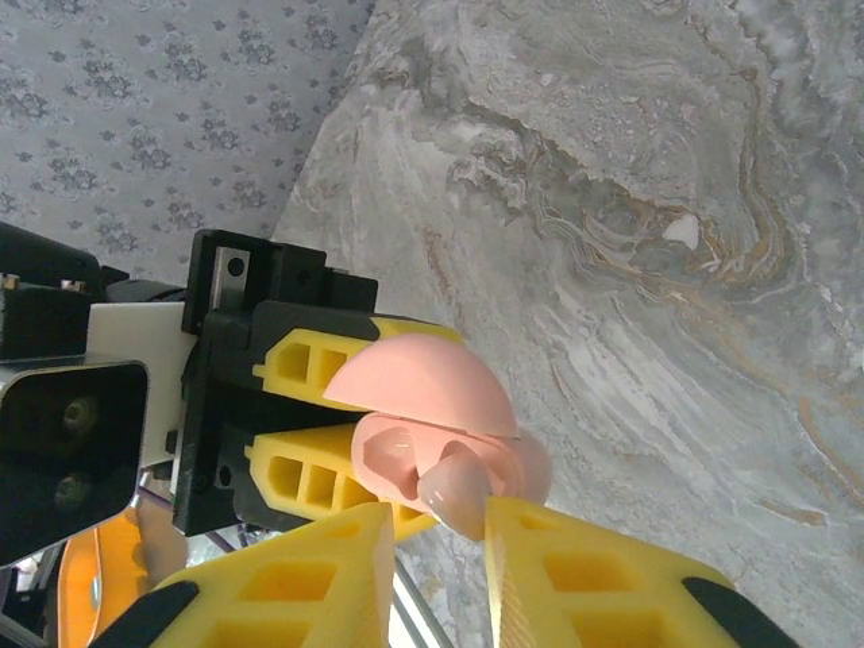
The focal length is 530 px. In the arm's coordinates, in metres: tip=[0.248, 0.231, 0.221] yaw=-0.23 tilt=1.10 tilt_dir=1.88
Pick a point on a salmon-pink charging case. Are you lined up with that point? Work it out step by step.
Salmon-pink charging case: pixel (420, 385)
Going straight down, the gripper lands at: (462, 525)
Error right in the picture ≈ -0.001 m
Error up in the picture ≈ 0.025 m
Picture right, in the arm's axes = (cos(yaw), sin(yaw)) = (cos(-0.23), sin(-0.23)) = (0.974, -0.228)
Picture up, in the arm's axes = (-sin(yaw), cos(yaw)) = (0.228, 0.974)
Move = error right × picture right + error up × picture up = -0.001 × (0.974, -0.228) + 0.025 × (0.228, 0.974) = (0.005, 0.025) m
Goal = tip + move = (0.248, 0.231) + (0.005, 0.025) = (0.253, 0.256) m
Distance to move = √(0.005² + 0.025²) = 0.025 m
Lined up (within 0.02 m)? 0.025 ≥ 0.02, so no
